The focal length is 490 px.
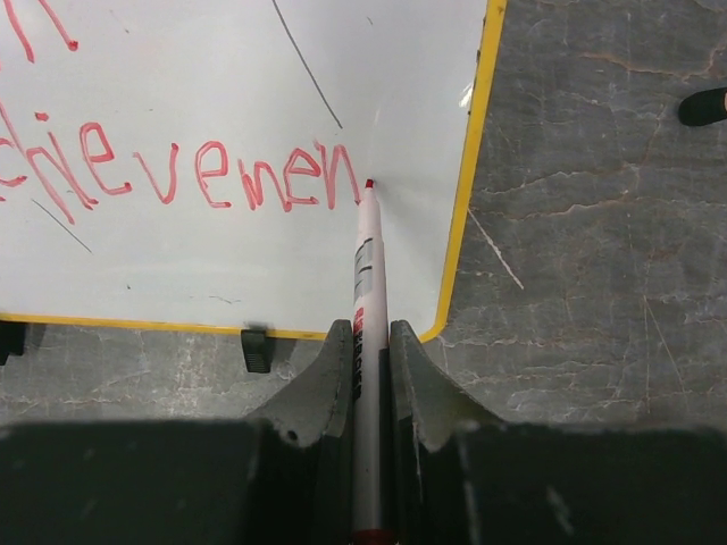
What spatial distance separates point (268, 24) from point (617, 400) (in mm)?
272

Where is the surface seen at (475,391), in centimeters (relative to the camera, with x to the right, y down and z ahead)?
(6.7, 7.1, 28.9)

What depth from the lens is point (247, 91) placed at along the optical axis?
174 millimetres

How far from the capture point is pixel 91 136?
19.2cm

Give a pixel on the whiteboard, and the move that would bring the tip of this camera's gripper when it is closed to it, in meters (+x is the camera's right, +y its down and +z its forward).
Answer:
(390,102), offset (0.005, -0.078, 0.024)

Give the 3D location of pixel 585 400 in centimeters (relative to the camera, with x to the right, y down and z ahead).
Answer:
(13.3, 7.6, 28.7)

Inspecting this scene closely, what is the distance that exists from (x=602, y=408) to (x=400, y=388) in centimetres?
24.2

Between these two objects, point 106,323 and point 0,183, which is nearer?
point 0,183

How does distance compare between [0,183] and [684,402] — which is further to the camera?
[684,402]

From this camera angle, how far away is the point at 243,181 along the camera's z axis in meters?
0.203

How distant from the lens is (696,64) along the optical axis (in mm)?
294

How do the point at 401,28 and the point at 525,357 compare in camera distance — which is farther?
the point at 525,357

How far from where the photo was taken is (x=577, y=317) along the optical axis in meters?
0.289

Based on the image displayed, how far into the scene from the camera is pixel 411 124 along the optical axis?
17.9 centimetres

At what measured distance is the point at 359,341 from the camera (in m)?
0.129

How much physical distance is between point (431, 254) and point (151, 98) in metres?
0.129

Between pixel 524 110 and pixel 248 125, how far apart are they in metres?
0.186

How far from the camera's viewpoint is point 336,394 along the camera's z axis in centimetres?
9.0
